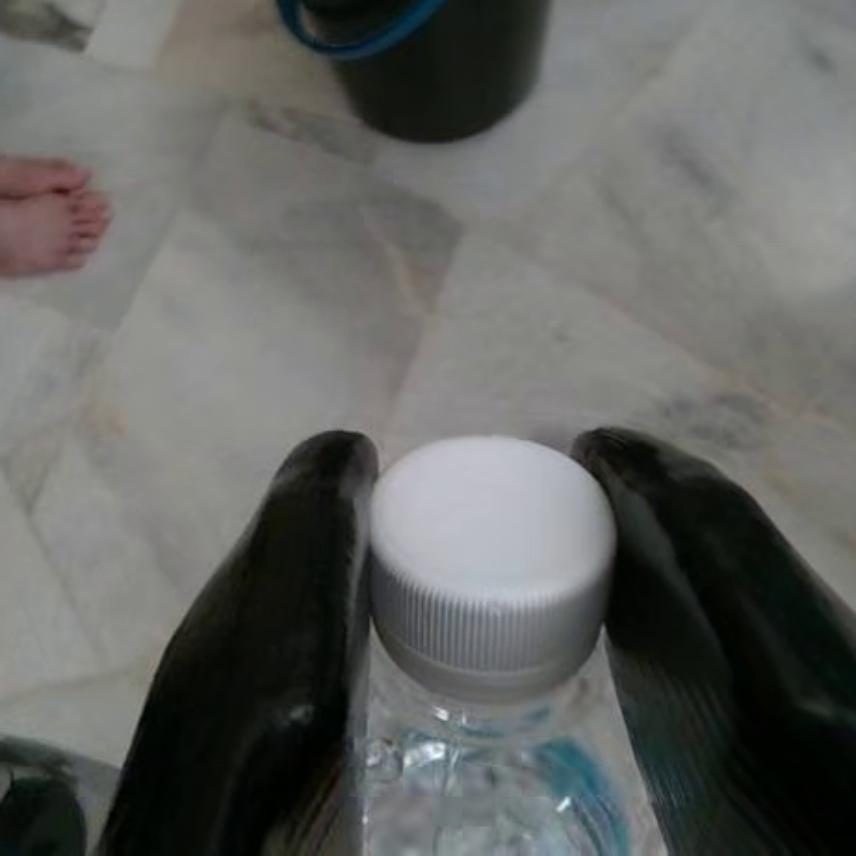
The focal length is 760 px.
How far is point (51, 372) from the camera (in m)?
0.842
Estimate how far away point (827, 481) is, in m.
0.659
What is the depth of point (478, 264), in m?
0.768
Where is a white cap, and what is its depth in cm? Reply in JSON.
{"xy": [492, 559], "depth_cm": 7.8}
